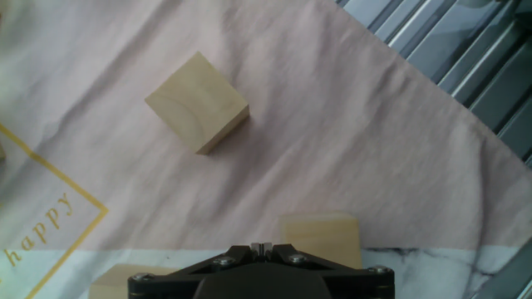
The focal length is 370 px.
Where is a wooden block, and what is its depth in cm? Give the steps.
Pixel: (196, 102)
Edge pixels: (173, 129), (225, 80)
Size in pixels = sqrt((225 - 173)**2 + (129 - 80)**2) = 71 px
Actual size ~ 5.7 cm
Depth = focal length * actual size / size in pixels = 370 * 5.7 / 71 = 29.7 cm
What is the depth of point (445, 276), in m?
0.362
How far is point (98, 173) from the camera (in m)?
0.353
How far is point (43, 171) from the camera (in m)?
0.350
